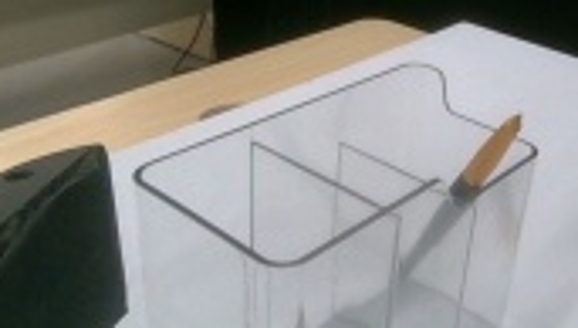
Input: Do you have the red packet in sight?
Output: No
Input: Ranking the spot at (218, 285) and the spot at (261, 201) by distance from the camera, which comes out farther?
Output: spot at (261, 201)
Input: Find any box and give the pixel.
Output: (339, 289)
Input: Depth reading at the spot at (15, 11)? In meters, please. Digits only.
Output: 1.632
